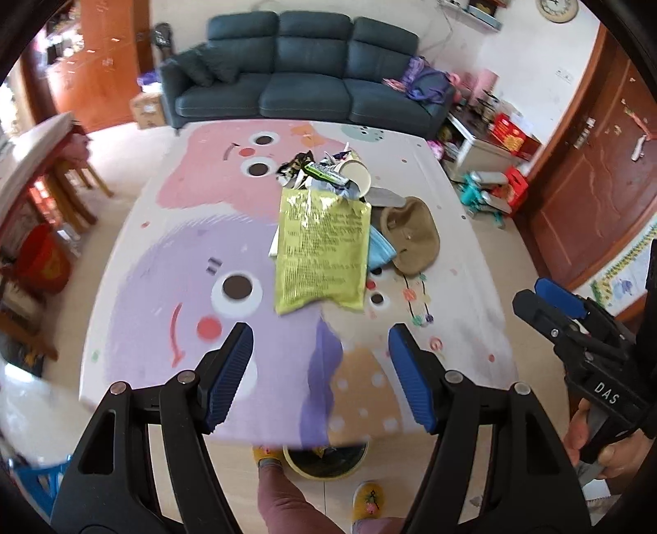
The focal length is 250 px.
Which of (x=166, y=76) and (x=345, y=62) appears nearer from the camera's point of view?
(x=166, y=76)

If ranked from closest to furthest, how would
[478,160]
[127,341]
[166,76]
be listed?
[127,341] < [166,76] < [478,160]

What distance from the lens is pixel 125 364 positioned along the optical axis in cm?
26.3

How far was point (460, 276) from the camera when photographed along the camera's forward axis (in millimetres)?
435

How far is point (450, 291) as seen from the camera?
0.417 metres

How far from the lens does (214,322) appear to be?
328 mm

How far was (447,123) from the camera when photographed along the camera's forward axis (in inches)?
72.25

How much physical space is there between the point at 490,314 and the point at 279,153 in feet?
1.909

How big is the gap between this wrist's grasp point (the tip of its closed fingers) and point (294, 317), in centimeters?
22.6

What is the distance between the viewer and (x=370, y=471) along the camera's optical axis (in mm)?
742

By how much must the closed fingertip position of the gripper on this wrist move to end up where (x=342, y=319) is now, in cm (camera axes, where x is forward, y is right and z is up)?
(22.8, 2.6, -4.4)

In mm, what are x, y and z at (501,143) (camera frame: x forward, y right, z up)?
(1631, 1565, 1070)

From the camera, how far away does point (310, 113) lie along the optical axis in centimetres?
166.7

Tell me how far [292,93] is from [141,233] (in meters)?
1.701

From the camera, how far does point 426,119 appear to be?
172.5 centimetres

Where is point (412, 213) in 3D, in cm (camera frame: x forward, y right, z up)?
(43.8, 16.3, 9.4)

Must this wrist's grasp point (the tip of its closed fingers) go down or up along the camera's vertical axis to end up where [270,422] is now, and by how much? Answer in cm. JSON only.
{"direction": "down", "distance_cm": 16.2}

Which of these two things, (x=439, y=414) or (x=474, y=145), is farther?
(x=474, y=145)

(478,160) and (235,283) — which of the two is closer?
(235,283)

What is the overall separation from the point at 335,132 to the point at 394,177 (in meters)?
0.238

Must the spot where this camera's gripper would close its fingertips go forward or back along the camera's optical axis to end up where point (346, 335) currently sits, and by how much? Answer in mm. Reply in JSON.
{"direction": "forward", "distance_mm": 216}

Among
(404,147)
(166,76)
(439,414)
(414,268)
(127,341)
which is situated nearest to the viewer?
(439,414)

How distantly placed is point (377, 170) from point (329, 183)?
11.02 inches

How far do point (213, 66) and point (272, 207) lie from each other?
6.367 ft

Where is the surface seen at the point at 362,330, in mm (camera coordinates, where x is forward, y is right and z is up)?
(355, 55, -95)

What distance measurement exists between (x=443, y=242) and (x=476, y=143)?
1.723 metres

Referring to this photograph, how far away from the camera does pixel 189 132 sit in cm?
59.0
